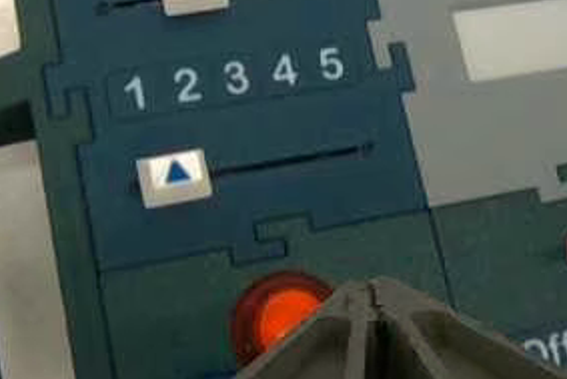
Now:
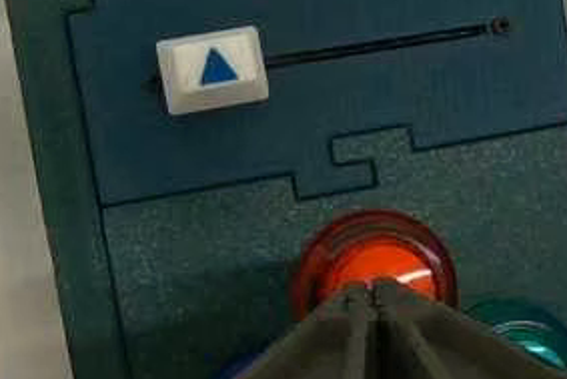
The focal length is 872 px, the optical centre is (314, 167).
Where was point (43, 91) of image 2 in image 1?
[60, 195]
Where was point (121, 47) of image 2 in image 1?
[112, 165]
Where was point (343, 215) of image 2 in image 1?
[265, 276]
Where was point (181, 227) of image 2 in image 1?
[153, 285]
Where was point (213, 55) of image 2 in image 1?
[174, 164]
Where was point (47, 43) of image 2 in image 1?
[63, 164]
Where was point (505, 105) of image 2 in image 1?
[374, 199]
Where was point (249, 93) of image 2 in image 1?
[199, 191]
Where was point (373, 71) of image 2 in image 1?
[282, 178]
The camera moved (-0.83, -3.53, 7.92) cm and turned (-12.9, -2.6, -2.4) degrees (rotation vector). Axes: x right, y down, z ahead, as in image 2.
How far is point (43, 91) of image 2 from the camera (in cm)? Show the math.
Same point in image 1: (60, 195)
Lens distortion: small
With the camera's turn undone = (60, 195) rotated by (12.9, 2.6, 2.4) degrees = (101, -13)
Parallax in y = -13 - 91 = -104 px
Pixels from centre = -13 - 167 = -180 px
Depth = (focal length · move down - pixels from centre · move ahead) / parallax = (872 · (-3.53) - (-180) · 7.92) / (-104) = (-3078.16 - (-1425.6)) / (-104) = -1652.56 / (-104) = 15.9 cm
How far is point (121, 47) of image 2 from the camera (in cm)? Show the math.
Same point in image 1: (112, 165)
Lens distortion: small
With the camera's turn undone = (112, 165) rotated by (12.9, 2.6, 2.4) degrees = (153, -42)
Parallax in y = -42 - 47 = -89 px
Pixels from centre = -42 - 167 = -209 px
Depth = (focal length · move down - pixels from centre · move ahead) / parallax = (872 · (-3.53) - (-209) · 7.92) / (-89) = (-3078.16 - (-1655.28)) / (-89) = -1422.88 / (-89) = 16.0 cm
